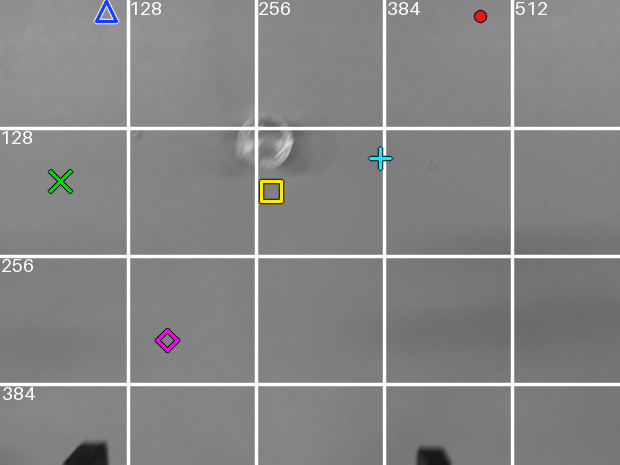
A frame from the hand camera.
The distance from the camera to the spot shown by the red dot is 51.4 cm.
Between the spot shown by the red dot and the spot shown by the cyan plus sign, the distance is 16.1 cm.
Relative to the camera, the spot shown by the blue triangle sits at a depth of 51.2 cm.
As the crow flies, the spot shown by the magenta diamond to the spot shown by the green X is 20.6 cm.
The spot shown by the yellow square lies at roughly 55.0 cm from the camera.
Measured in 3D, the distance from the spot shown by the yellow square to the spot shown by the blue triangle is 23.2 cm.
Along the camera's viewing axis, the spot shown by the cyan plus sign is 54.2 cm out.
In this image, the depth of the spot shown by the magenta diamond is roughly 58.7 cm.
